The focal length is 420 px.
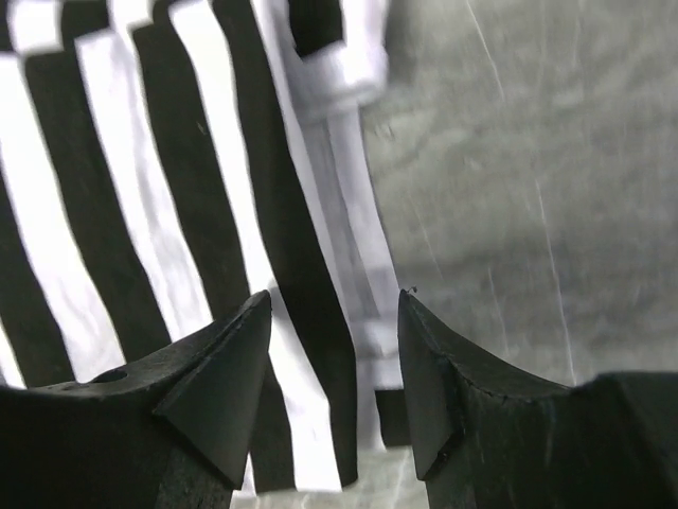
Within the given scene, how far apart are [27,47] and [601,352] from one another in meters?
0.252

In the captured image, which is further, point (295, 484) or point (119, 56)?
point (295, 484)

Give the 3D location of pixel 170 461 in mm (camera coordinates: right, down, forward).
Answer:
(-29, 34, 68)

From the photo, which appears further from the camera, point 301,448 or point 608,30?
point 301,448

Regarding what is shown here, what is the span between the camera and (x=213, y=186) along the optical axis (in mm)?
155

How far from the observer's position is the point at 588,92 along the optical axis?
13.6 cm

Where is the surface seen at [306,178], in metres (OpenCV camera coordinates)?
(-0.015, -0.027, 0.152)

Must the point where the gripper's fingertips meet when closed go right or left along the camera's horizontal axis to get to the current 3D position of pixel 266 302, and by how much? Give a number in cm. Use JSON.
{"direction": "left", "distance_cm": 2.2}

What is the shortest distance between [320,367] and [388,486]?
82 mm

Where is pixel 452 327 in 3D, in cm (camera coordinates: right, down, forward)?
(4.3, 3.1, 17.1)

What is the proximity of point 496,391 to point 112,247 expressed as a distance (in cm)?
16.6

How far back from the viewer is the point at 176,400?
0.069 m

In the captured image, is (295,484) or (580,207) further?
(295,484)

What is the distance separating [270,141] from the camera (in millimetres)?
147

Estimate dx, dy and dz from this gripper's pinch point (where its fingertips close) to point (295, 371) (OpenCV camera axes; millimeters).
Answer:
(-16, 29, 18)

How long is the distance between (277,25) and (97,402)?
13.6 cm

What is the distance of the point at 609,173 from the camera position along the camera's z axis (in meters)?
0.141

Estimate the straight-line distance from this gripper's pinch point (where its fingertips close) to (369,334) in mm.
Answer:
39

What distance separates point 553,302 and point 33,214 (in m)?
0.216

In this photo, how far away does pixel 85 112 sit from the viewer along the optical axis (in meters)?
0.161

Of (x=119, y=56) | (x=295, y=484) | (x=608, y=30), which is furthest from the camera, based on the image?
(x=295, y=484)

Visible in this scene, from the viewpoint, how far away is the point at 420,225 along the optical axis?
16.2 cm

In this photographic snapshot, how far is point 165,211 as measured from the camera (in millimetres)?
163

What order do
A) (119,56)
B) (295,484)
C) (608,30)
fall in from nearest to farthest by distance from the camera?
1. (608,30)
2. (119,56)
3. (295,484)

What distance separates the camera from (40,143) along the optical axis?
16.8cm

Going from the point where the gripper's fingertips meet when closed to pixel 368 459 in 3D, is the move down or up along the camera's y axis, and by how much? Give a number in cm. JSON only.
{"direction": "down", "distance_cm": 8.1}
